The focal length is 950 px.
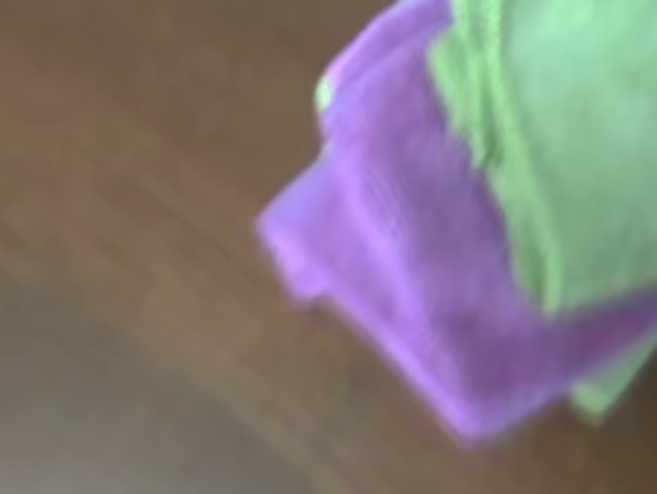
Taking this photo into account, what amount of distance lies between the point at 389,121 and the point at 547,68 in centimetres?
4.9

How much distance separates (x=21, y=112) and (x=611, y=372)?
263mm

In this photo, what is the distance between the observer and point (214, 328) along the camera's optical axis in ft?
1.248

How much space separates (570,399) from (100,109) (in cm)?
22.8

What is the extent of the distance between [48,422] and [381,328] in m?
0.146

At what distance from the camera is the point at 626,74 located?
27.8 cm

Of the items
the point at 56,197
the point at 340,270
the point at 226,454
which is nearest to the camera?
the point at 340,270

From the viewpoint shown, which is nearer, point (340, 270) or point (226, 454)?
point (340, 270)

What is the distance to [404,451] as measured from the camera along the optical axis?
0.367 metres

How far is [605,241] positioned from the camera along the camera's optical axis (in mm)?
279

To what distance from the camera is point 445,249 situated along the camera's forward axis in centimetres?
30.6

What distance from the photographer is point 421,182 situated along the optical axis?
0.299 meters

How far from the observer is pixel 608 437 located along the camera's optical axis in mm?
370

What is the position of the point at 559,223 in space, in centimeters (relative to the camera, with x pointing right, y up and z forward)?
(6.4, 0.6, 27.6)

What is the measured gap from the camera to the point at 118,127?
1.333 ft

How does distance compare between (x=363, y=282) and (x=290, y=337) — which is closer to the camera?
(x=363, y=282)

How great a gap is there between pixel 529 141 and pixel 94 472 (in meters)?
0.209

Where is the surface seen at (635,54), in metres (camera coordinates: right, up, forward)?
(0.085, 0.054, 0.279)

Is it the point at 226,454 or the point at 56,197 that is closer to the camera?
the point at 226,454

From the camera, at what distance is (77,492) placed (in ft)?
1.183

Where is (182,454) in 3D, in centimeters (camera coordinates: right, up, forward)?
(-5.8, -8.1, 36.6)

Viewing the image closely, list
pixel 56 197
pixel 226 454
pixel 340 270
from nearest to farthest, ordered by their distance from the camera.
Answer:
pixel 340 270
pixel 226 454
pixel 56 197

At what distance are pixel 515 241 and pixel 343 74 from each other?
3.72 inches
